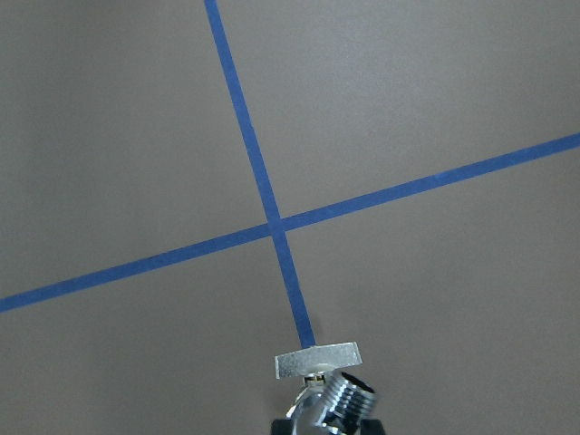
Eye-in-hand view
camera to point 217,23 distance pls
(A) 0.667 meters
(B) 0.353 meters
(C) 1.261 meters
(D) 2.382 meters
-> (B) 0.353 meters
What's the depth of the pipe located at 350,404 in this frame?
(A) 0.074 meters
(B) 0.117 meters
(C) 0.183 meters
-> (C) 0.183 meters
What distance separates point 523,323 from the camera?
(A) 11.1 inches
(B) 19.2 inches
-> (A) 11.1 inches
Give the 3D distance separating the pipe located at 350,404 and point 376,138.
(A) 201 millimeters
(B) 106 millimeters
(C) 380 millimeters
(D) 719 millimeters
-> (A) 201 millimeters
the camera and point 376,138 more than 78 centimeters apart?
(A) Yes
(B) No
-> (B) No
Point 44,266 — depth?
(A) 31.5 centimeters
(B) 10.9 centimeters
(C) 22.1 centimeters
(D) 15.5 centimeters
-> (A) 31.5 centimeters
